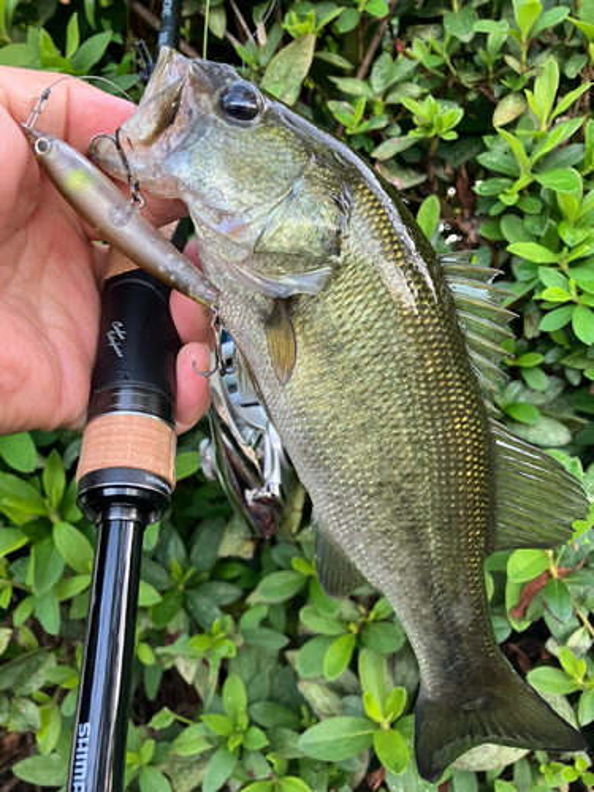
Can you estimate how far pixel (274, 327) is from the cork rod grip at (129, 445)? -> Roughly 2.2 inches.
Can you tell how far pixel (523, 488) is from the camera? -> Roughly 10.4 inches.
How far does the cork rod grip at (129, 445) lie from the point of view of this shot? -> Roughly 8.9 inches.
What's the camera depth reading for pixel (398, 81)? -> Roughly 12.6 inches.
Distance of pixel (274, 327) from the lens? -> Roughly 9.3 inches.
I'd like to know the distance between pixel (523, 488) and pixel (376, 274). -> Roughly 3.6 inches.
